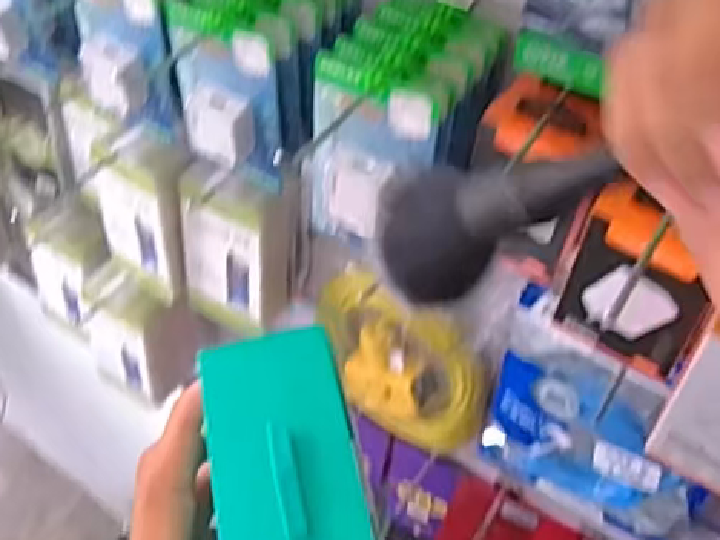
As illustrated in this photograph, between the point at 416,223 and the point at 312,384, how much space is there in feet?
0.21

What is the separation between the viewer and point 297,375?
30.1 centimetres

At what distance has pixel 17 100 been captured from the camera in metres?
0.92

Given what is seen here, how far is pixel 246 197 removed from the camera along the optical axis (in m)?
0.75

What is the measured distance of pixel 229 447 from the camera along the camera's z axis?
289 mm

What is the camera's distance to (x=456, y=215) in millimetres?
297

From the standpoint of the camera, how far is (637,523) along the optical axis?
0.80 metres

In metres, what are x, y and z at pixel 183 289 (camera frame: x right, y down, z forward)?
(-0.176, 0.017, 0.881)

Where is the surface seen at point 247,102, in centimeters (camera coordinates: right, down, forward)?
(-7.5, -11.2, 58.0)

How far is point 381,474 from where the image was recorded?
3.378 ft

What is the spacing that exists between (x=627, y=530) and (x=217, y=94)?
1.687ft

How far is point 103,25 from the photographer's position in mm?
623

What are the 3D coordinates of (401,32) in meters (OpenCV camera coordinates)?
(0.026, -0.150, 0.552)

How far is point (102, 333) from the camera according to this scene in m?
0.98
